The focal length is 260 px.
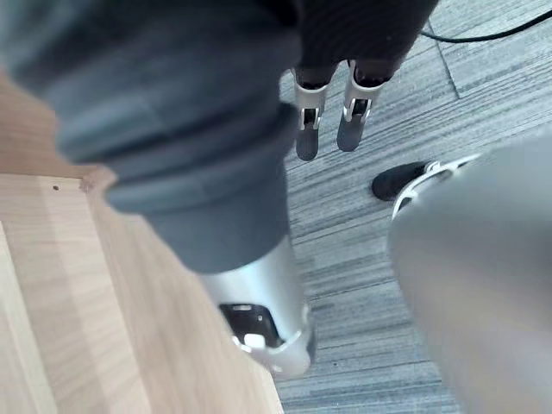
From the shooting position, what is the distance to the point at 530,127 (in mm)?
477

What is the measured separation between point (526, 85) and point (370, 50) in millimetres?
629

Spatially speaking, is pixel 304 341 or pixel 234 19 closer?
pixel 234 19

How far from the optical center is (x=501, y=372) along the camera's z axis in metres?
0.113

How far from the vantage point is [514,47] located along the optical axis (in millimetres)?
475

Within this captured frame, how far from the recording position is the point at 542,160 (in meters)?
0.129

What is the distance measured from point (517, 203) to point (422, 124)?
49.2cm

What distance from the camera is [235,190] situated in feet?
0.198

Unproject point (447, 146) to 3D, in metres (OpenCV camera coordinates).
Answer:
(0.358, -0.142, 0.523)

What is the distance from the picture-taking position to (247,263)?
0.223 feet

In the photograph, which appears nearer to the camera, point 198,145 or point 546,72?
point 198,145

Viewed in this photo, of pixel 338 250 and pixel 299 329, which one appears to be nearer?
pixel 299 329

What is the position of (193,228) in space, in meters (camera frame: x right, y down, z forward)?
(-0.018, 0.003, 0.063)

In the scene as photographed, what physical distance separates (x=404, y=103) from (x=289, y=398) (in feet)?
2.463

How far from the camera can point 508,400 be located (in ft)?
0.355

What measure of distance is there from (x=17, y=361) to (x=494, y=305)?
0.397 m

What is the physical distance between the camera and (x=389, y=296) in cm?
58.0

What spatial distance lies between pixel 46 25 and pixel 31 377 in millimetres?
363

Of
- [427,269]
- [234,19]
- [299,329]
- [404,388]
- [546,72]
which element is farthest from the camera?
[404,388]

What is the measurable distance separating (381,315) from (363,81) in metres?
0.579

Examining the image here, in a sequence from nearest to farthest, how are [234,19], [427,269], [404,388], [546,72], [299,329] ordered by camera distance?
[234,19] < [299,329] < [427,269] < [546,72] < [404,388]

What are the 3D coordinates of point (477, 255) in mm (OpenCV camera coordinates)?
(104, 19, 130)

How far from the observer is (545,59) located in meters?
0.460
